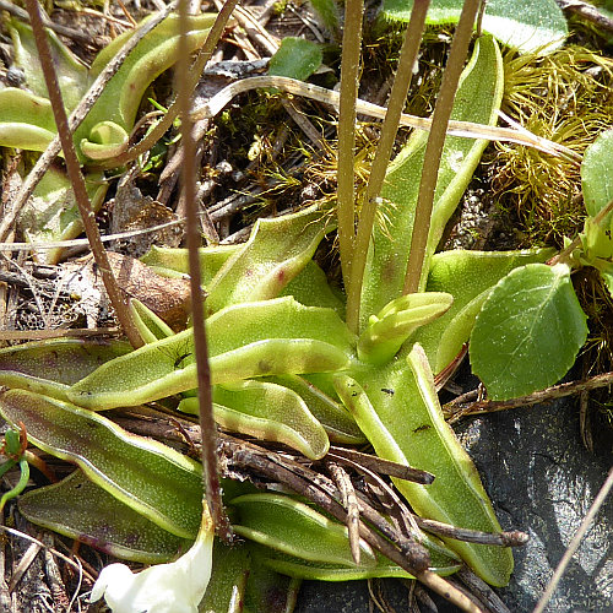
<question>Is the light green leaf blade at pixel (446, 191) more remote from the camera than the thin dried stick at pixel (473, 533)? Yes or no?</question>
<answer>yes</answer>
<question>Is the spot at pixel (325, 37) more remote from the camera than the yellow-green succulent leaf at pixel (99, 520)? Yes or no?</question>
<answer>yes</answer>
<question>Is the round green leaf at pixel (527, 331) more remote from the camera than the spot at pixel (172, 156)? Yes or no?</question>
<answer>no</answer>
<question>Is the spot at pixel (315, 500) more remote from the camera than the spot at pixel (334, 58)? Yes or no?</question>
<answer>no</answer>
